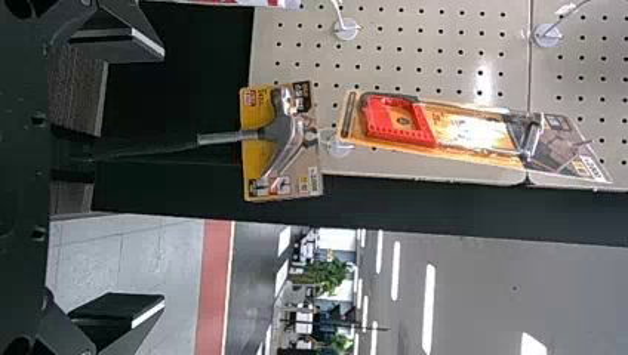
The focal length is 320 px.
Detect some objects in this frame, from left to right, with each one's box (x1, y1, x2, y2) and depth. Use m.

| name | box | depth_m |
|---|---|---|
| hammer | [86, 87, 317, 179] | 0.350 |
| green potted plant | [290, 259, 351, 296] | 5.954 |
| metal pegboard hook | [318, 127, 355, 158] | 0.427 |
| metal pegboard hook | [330, 0, 361, 41] | 0.455 |
| metal pegboard hook | [532, 0, 592, 47] | 0.452 |

